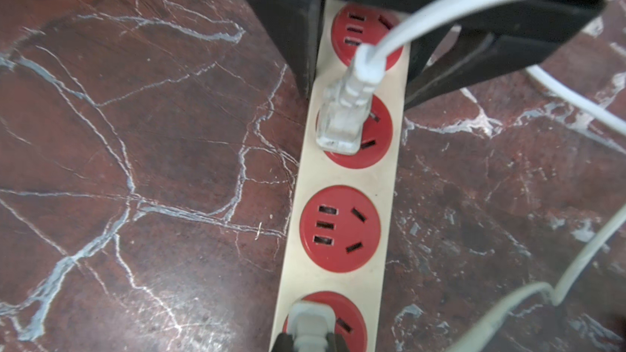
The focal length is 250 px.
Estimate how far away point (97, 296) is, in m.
0.130
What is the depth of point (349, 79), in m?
0.083
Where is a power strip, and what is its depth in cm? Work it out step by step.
Location: (306, 279)
Edges: (296, 184), (392, 197)
Apparent size = √((392 - 296)² + (197 - 184)²) = 97 px
True size ≈ 4.4 cm
Distance = focal length · true size / apparent size = 250 · 4.4 / 97 = 11.3 cm
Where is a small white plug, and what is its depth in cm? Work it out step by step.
Location: (348, 93)
Edges: (331, 151), (367, 44)
Apparent size = √((367 - 331)² + (151 - 44)²) = 113 px
True size ≈ 4.3 cm
Distance = focal length · true size / apparent size = 250 · 4.3 / 113 = 9.5 cm
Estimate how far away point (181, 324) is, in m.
0.132
